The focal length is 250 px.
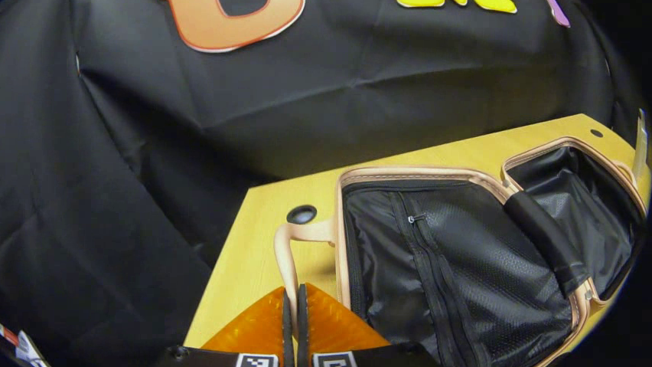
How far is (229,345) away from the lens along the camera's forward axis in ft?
0.227

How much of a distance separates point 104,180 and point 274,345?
0.501 m

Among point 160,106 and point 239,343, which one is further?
point 160,106

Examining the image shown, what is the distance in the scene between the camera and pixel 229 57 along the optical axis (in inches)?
14.82

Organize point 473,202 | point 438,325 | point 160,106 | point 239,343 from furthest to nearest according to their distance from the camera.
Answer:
point 160,106 → point 473,202 → point 438,325 → point 239,343

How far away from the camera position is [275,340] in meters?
0.078

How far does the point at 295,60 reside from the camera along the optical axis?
1.283 ft

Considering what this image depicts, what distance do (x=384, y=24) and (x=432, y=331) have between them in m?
0.514

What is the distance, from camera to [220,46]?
1.185ft

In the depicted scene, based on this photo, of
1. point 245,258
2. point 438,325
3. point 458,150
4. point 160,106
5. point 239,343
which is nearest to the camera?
point 239,343

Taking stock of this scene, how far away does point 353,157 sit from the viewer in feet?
1.658

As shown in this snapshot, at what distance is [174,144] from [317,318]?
500mm

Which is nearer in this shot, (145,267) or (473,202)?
(473,202)

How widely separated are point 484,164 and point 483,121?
14.4 cm

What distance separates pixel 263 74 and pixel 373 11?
259mm

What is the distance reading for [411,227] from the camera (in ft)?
0.817

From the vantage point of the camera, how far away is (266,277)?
289mm

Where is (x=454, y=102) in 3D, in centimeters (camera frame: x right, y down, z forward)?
(28.0, -19.3, 43.9)

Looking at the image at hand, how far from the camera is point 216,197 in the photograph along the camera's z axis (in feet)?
1.720

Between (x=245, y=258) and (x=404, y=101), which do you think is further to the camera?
(x=404, y=101)

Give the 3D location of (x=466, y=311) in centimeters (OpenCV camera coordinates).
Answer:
(12.7, 12.4, 15.8)

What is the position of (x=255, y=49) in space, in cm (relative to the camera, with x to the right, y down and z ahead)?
(-12.4, -28.5, 37.3)

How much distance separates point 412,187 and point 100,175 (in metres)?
0.552
